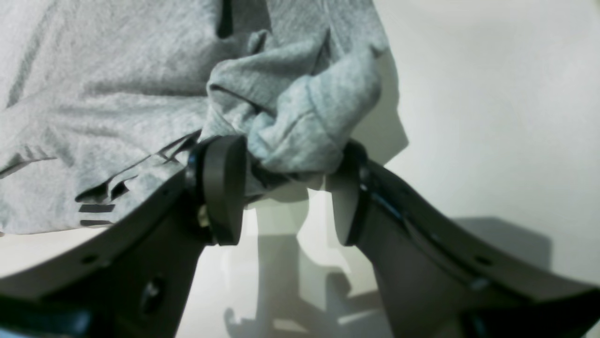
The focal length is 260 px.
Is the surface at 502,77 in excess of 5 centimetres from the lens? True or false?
true
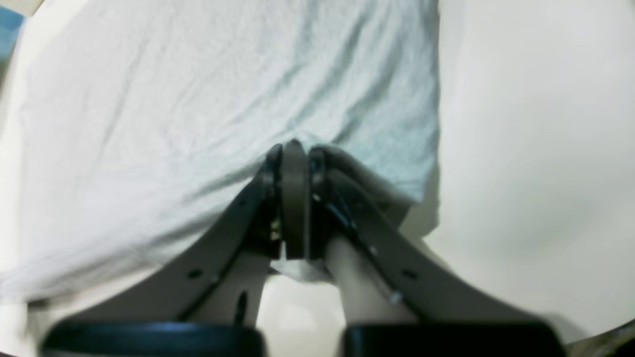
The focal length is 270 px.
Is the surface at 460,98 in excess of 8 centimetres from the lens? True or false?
true
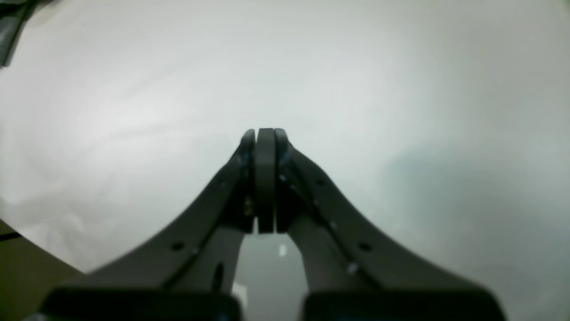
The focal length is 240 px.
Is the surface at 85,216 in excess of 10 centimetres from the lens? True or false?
true
